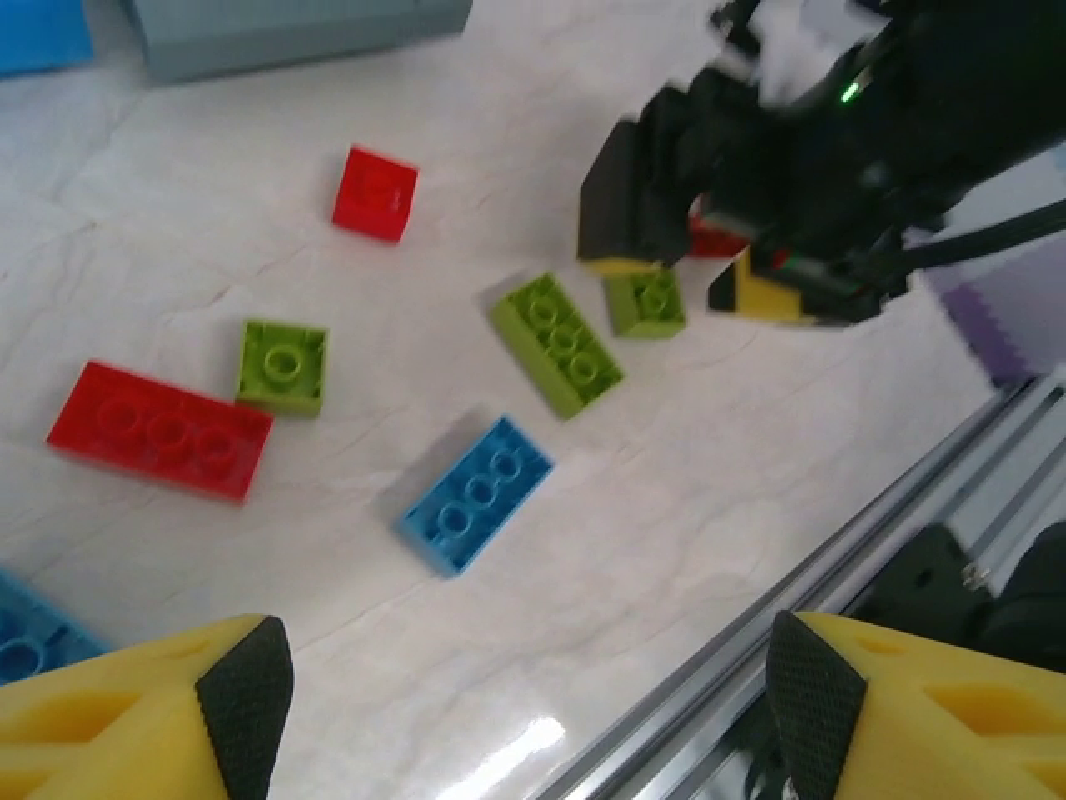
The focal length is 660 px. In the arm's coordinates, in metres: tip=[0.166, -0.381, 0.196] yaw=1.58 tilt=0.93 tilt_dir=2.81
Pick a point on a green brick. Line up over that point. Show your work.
Green brick: pixel (550, 337)
Going straight down, the gripper lands at: (328, 669)
Offset right in the image ≈ 0.079 m
Offset up in the image ≈ 0.141 m
Image right, in the arm's axes = (cos(yaw), sin(yaw)) = (cos(1.58), sin(1.58)) = (-0.009, 1.000)
Image up, in the arm's axes = (-sin(yaw), cos(yaw)) = (-1.000, -0.009)
Move = offset right × image right + offset up × image up = 0.079 × (-0.009, 1.000) + 0.141 × (-1.000, -0.009) = (-0.142, 0.078) m
Goal = tip + move = (0.166, -0.381) + (-0.142, 0.078) = (0.024, -0.303) m
Distance to move = √((-0.142)² + 0.078²) = 0.162 m
Lined up before the move (within 0.02 m)? 0.162 ≥ 0.02, so no
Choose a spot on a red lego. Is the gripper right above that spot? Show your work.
Red lego: pixel (124, 420)
Going straight down, the gripper lands at: (328, 669)
Offset right in the image ≈ -0.080 m
Offset up in the image ≈ 0.078 m
Image right, in the arm's axes = (cos(yaw), sin(yaw)) = (cos(1.58), sin(1.58)) = (-0.009, 1.000)
Image up, in the arm's axes = (-sin(yaw), cos(yaw)) = (-1.000, -0.009)
Move = offset right × image right + offset up × image up = -0.080 × (-0.009, 1.000) + 0.078 × (-1.000, -0.009) = (-0.077, -0.081) m
Goal = tip + move = (0.166, -0.381) + (-0.077, -0.081) = (0.089, -0.462) m
Distance to move = √((-0.077)² + (-0.081)²) = 0.112 m
Lined up (within 0.02 m)? 0.112 ≥ 0.02, so no
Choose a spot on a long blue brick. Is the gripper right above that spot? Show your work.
Long blue brick: pixel (450, 525)
Going straight down, the gripper lands at: (328, 669)
Offset right in the image ≈ 0.038 m
Offset up in the image ≈ 0.053 m
Image right, in the arm's axes = (cos(yaw), sin(yaw)) = (cos(1.58), sin(1.58)) = (-0.009, 1.000)
Image up, in the arm's axes = (-sin(yaw), cos(yaw)) = (-1.000, -0.009)
Move = offset right × image right + offset up × image up = 0.038 × (-0.009, 1.000) + 0.053 × (-1.000, -0.009) = (-0.053, 0.038) m
Goal = tip + move = (0.166, -0.381) + (-0.053, 0.038) = (0.113, -0.343) m
Distance to move = √((-0.053)² + 0.038²) = 0.065 m
Lined up (within 0.02 m)? 0.065 ≥ 0.02, so no
